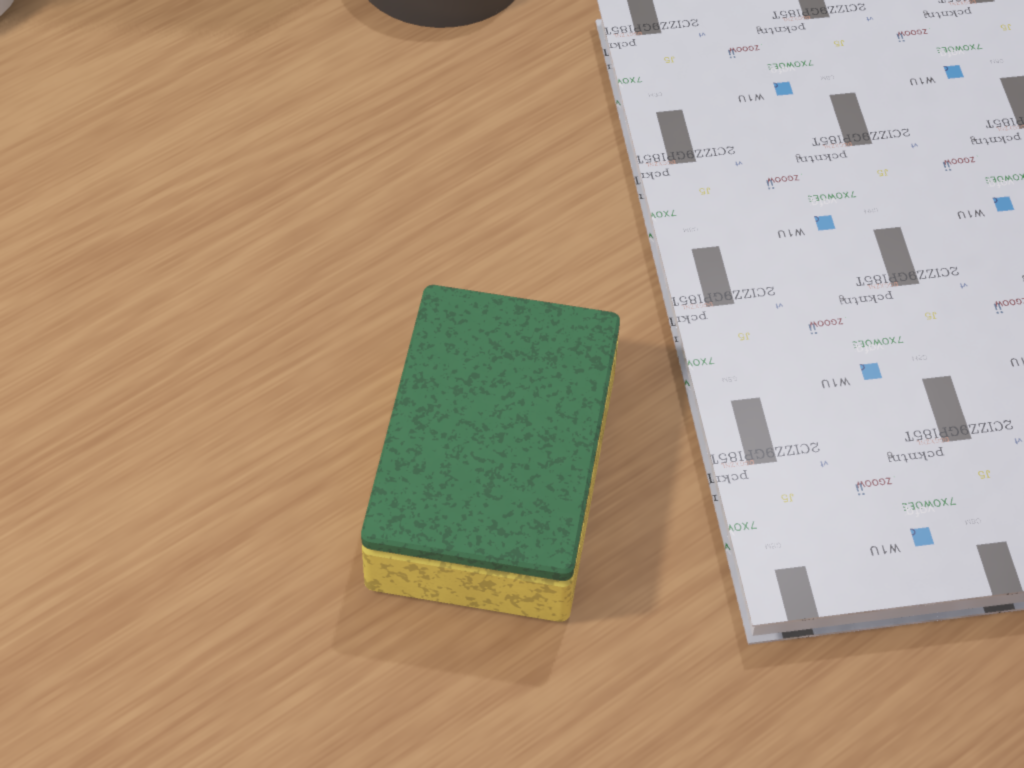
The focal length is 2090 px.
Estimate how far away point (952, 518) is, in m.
0.594
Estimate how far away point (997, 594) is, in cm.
58.0
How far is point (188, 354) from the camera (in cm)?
63.6
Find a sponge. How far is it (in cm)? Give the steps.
Location: (491, 453)
Edges: (459, 604), (516, 297)
Span in pixels = √((516 - 459)² + (604 - 297)²) = 312 px
Real span ≈ 9.3 cm
Distance = focal length · real span / span in pixels = 2090 · 9.3 / 312 = 62.3 cm
